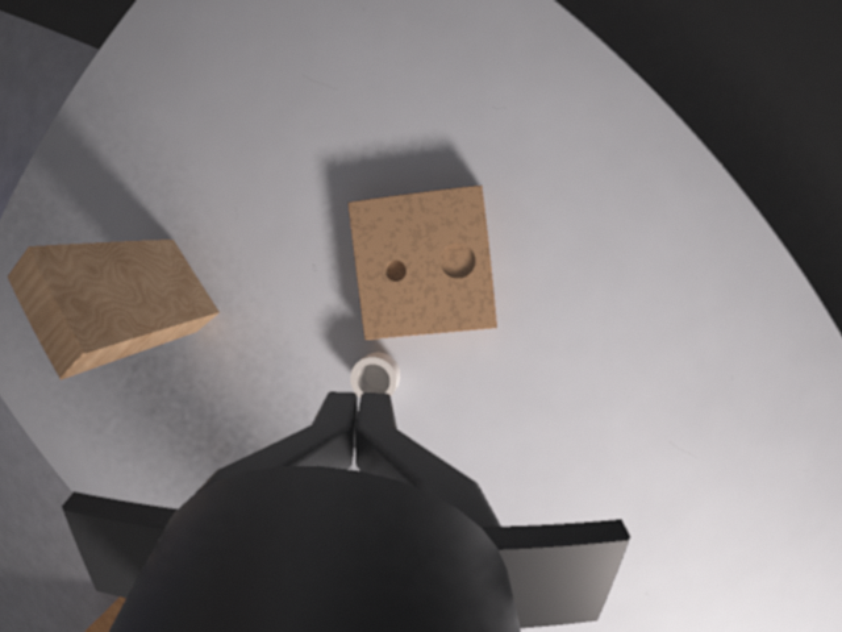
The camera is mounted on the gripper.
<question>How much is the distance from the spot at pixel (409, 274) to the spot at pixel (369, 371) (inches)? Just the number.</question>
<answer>3.1</answer>
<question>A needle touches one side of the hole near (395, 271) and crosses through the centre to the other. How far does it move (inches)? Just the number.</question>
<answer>0.6</answer>
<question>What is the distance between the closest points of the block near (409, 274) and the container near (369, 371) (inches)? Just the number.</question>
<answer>0.5</answer>
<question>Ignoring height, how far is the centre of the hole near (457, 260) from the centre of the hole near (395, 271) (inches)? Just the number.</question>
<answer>1.6</answer>
